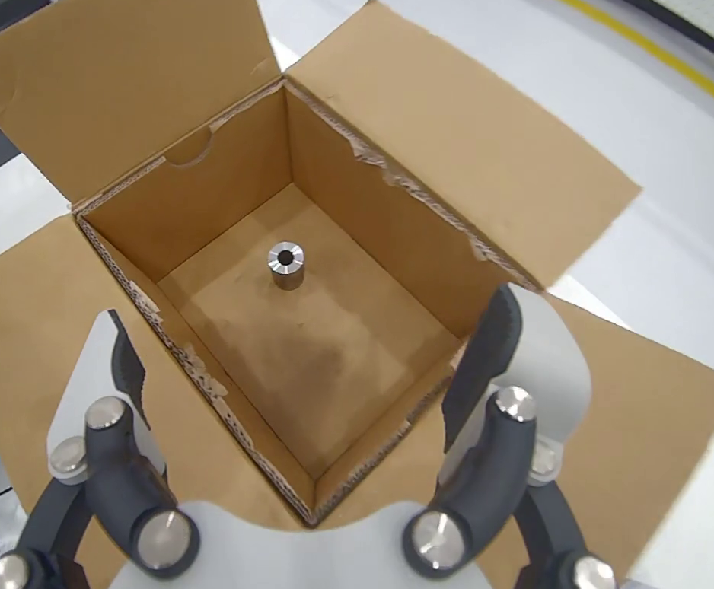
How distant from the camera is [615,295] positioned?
120.9 centimetres

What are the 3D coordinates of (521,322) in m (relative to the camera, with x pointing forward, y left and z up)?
(0.091, -0.038, -0.007)

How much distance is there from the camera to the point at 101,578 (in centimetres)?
19.3

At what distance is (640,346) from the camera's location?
24.4cm

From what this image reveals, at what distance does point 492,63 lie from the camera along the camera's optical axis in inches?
60.45

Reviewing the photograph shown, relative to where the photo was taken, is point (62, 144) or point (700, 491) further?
point (700, 491)

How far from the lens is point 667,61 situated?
1641 mm

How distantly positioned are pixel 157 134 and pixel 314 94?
146mm

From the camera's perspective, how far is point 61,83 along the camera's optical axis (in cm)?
23.2

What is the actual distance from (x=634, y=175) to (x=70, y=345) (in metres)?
1.74

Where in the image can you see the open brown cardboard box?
(368,99)

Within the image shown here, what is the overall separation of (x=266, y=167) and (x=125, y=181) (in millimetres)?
160

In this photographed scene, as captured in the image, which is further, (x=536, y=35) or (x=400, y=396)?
(x=536, y=35)

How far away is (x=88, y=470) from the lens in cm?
6.7

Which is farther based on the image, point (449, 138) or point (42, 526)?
point (449, 138)

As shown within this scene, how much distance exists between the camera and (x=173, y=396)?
0.757 feet

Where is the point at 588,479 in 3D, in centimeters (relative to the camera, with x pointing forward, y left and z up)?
(21.6, -12.6, -10.2)

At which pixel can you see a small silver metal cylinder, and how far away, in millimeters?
[288,265], 407 millimeters

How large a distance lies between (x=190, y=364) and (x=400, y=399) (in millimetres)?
217
